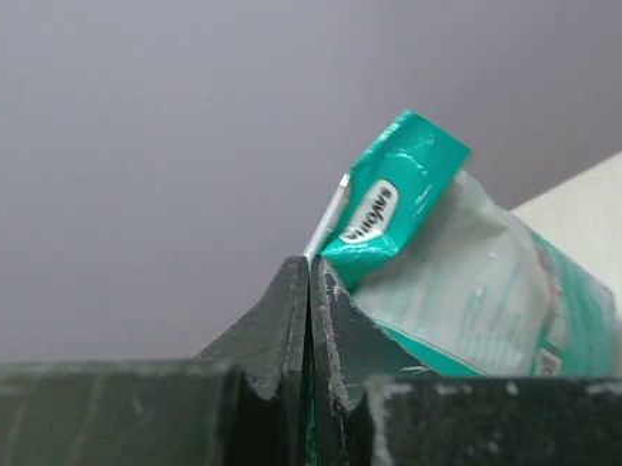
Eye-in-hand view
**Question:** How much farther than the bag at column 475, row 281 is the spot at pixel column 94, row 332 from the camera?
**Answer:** about 49.2 cm

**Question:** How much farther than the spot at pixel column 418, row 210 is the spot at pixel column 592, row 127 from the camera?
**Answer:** about 33.6 cm

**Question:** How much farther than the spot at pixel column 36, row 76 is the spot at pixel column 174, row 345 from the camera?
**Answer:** about 14.6 cm

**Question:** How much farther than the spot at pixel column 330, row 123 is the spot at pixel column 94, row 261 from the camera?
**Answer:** about 11.3 cm

